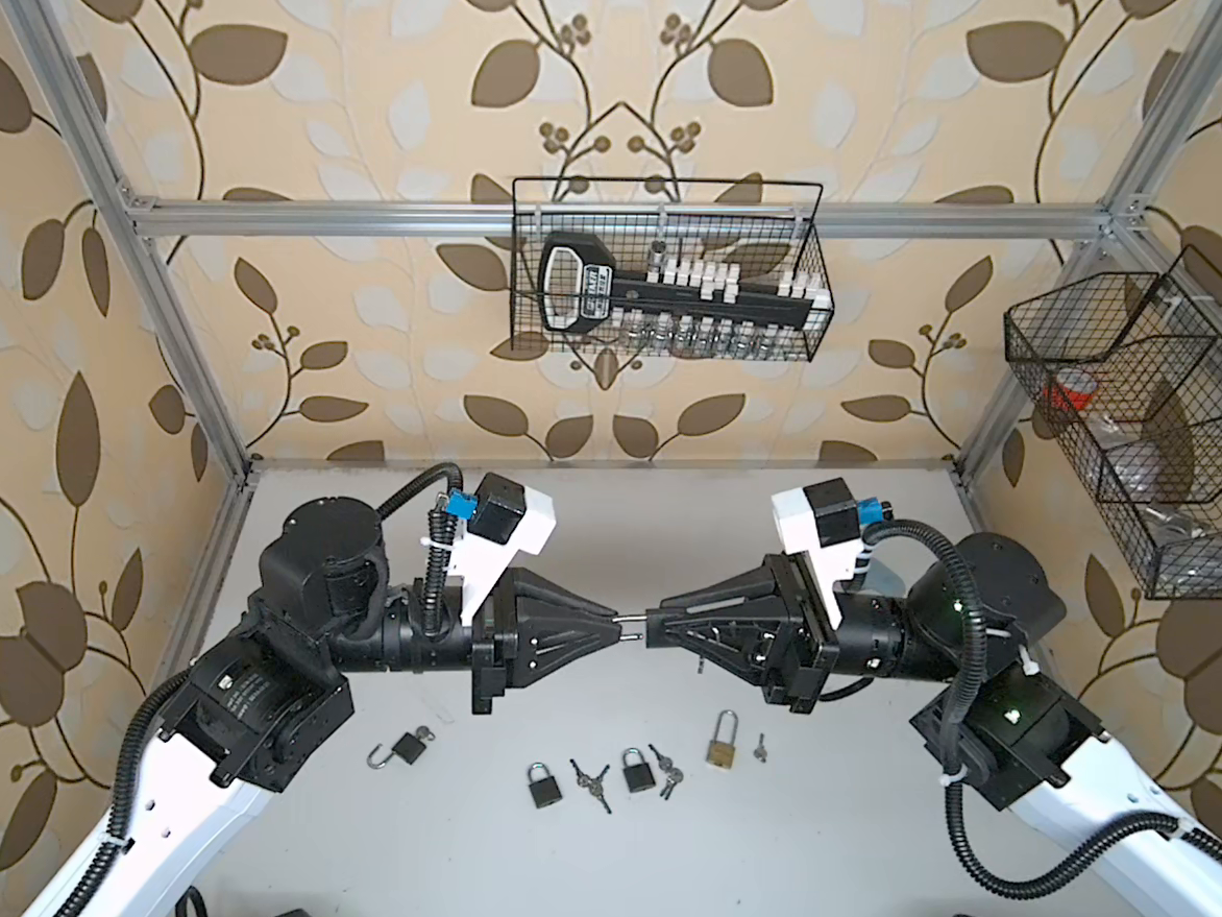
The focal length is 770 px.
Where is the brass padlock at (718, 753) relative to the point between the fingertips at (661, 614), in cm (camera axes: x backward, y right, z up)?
-39.6, 12.3, -20.3
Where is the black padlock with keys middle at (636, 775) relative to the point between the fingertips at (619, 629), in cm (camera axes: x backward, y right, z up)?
-38.0, 5.1, -21.5
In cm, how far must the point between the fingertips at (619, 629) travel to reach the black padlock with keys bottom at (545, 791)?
43.6
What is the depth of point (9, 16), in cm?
76.6
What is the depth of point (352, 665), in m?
0.49
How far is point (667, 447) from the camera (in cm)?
124.5
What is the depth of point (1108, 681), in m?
0.97
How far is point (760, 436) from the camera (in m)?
1.23
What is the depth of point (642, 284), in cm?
84.4
